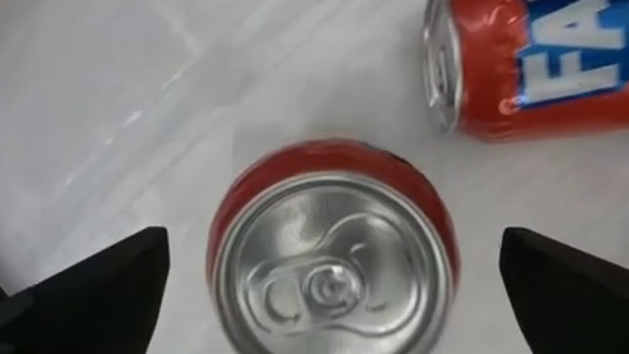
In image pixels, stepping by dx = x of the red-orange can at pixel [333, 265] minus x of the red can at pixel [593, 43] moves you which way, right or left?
Left.

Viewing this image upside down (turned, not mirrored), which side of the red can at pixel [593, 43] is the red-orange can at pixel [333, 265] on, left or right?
Right.

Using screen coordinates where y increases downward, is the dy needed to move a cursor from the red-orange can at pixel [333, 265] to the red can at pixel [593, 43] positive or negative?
Negative.

